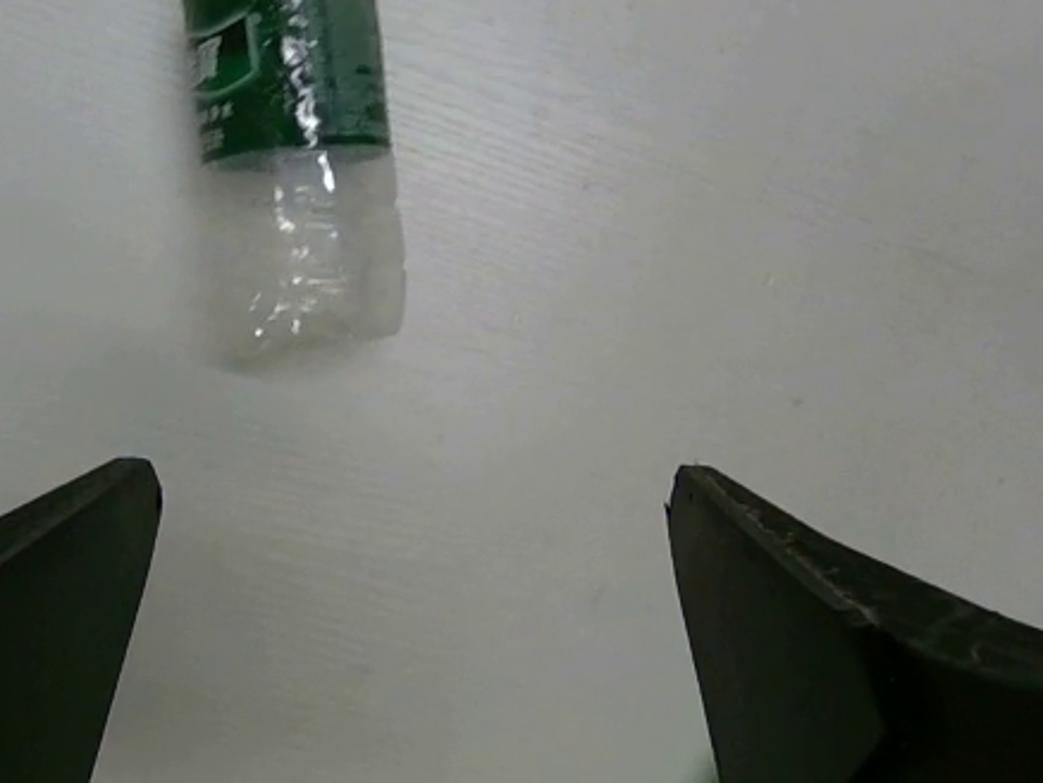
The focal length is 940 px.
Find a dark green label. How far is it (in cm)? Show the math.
Position in the image: (287, 72)
Edges: (189, 68), (380, 52)
Size in pixels = sqrt((380 - 189)**2 + (68 - 52)**2) = 192 px
Physical size ~ 6.0 cm
Depth = focal length * physical size / size in pixels = 940 * 6.0 / 192 = 29.4 cm
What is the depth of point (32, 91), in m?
0.318
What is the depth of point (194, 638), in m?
0.349
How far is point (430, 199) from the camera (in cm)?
35.3
